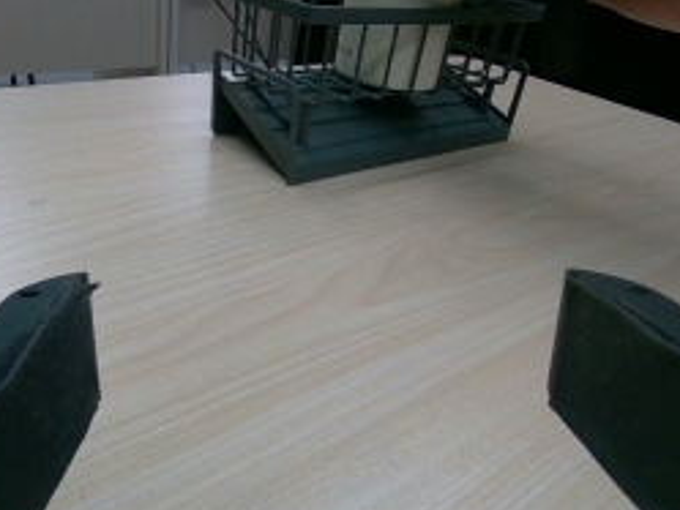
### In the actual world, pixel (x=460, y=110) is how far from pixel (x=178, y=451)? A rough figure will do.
0.47 meters

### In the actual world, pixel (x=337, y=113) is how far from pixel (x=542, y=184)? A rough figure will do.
0.18 meters

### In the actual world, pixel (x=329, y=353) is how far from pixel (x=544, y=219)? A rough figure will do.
0.25 meters

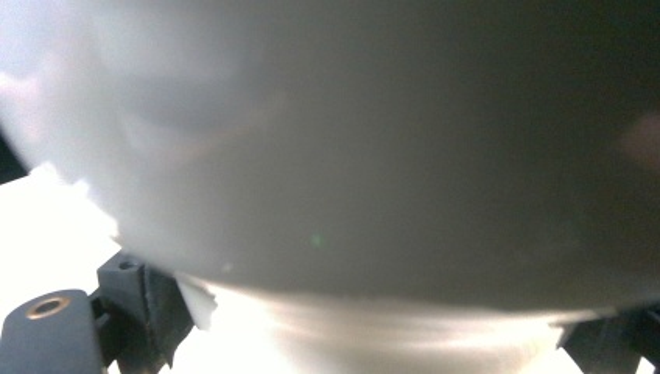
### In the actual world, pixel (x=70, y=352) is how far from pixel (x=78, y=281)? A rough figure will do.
0.33 meters

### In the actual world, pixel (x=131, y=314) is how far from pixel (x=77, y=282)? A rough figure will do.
0.32 meters

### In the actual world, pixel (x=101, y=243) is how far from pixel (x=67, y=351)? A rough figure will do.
0.37 meters

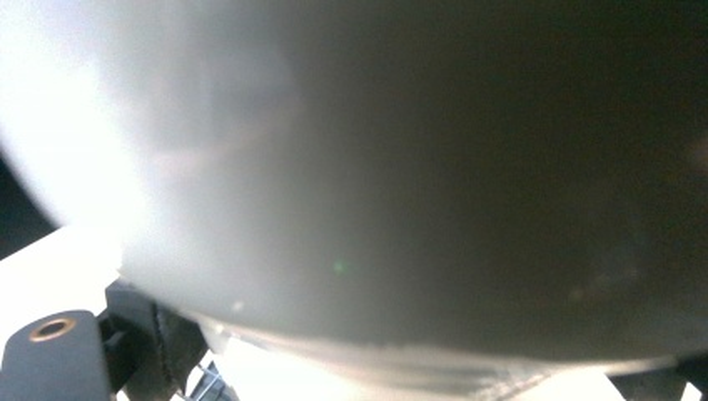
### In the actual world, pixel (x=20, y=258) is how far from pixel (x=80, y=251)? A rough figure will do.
0.06 meters

